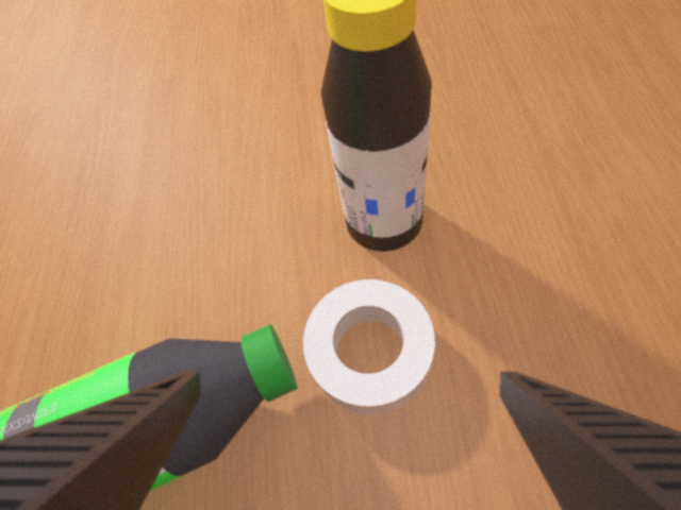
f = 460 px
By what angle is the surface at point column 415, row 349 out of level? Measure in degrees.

0 degrees

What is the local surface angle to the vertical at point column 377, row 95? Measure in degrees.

18 degrees

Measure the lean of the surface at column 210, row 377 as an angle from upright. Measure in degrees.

61 degrees

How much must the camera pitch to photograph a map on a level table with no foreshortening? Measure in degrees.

30 degrees

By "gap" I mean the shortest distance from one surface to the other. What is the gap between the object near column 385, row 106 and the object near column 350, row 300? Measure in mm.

26 mm

